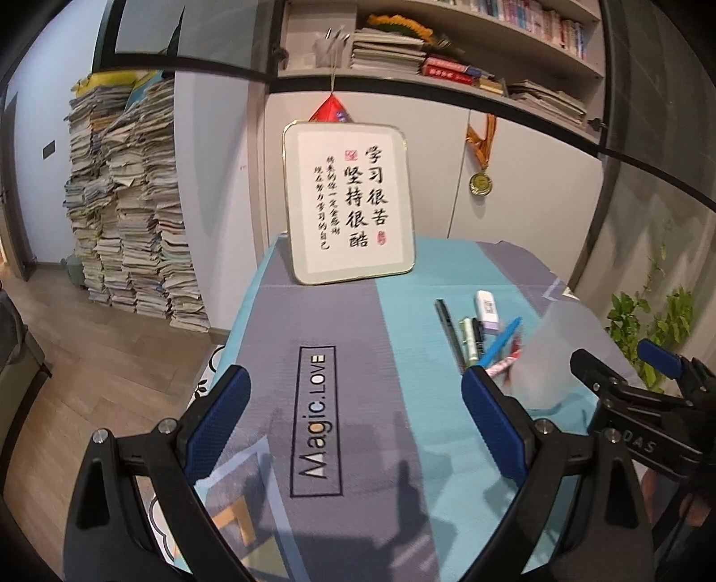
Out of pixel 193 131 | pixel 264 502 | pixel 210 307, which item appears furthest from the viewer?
pixel 210 307

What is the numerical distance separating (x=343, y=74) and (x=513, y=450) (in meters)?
0.746

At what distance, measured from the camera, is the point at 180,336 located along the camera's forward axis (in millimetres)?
932

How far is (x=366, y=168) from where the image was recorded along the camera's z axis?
37.8 centimetres

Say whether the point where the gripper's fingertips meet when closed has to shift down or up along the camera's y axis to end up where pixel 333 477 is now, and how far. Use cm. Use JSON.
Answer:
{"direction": "down", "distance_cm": 10.5}

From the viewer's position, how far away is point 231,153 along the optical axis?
562mm

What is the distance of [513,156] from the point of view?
59.6cm

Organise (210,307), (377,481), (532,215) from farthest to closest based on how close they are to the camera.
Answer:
(210,307) > (532,215) > (377,481)

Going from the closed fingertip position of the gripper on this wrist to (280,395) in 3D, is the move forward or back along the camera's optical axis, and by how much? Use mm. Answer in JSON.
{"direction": "forward", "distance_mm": 102}

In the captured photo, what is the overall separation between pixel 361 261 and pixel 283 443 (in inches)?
10.76

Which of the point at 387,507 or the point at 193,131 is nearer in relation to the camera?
the point at 387,507

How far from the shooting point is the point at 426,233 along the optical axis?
74.6 cm

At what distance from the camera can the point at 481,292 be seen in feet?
1.215

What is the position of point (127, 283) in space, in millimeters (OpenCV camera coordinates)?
(-1034, -39, 898)

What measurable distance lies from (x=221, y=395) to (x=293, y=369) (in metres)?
0.182

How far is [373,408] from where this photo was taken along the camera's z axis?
9.10 inches

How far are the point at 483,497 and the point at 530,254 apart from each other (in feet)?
1.864

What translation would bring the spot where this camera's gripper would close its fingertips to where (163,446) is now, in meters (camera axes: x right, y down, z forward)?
(-0.056, 0.010, -0.076)

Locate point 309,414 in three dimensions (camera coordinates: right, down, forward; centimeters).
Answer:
(-4.3, 10.6, 22.0)

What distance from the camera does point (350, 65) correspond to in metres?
0.535

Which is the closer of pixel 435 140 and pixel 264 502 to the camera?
pixel 264 502

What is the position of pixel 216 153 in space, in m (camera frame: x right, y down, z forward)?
(-0.359, -0.349, 0.557)

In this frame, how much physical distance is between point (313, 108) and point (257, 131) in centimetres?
15.2

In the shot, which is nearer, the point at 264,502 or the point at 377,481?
the point at 264,502

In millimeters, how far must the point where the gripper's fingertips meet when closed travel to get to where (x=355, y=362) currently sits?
150

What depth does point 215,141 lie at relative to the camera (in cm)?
53.9

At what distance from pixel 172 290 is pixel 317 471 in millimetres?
1019
